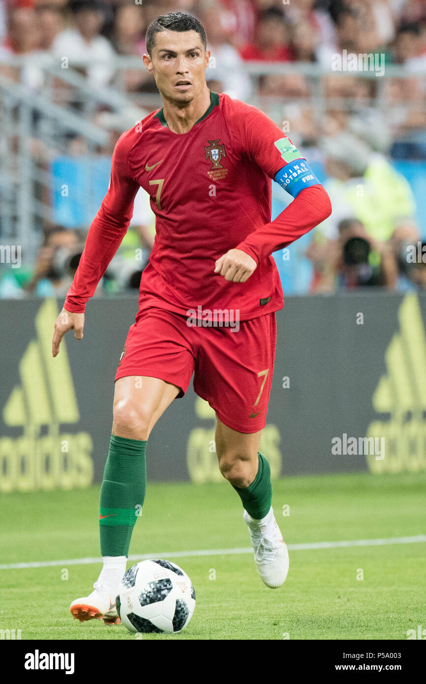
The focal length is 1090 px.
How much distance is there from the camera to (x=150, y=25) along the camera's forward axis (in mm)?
5109

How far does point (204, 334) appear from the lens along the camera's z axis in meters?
5.19

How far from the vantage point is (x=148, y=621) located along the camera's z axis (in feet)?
15.3

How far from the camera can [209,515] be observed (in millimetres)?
8719

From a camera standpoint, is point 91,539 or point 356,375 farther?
point 356,375

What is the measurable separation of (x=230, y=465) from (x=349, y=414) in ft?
16.1

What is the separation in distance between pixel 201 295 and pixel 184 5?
9.65 m

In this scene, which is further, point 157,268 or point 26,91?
point 26,91

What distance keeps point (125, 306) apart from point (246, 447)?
14.8 feet

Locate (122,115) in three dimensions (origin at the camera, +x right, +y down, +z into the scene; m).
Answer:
(-1.02, -2.54, 12.19)

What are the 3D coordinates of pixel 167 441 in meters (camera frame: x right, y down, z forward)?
(-0.41, 0.90, 9.84)

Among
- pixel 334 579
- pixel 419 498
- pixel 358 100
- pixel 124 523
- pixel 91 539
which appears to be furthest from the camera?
pixel 358 100

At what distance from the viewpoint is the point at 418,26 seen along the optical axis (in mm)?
15188

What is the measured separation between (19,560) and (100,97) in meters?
6.55

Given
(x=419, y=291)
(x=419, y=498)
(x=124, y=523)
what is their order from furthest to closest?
(x=419, y=291), (x=419, y=498), (x=124, y=523)

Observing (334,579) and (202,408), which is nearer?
(334,579)

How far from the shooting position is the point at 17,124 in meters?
11.6

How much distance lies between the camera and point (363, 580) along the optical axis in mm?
6141

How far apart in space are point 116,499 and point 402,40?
11709 mm

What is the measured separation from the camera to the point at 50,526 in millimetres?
8258

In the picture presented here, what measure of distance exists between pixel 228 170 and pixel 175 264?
530 mm

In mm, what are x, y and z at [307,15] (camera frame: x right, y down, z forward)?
(1309, -4542, 15086)

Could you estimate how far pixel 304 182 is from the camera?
15.9 ft
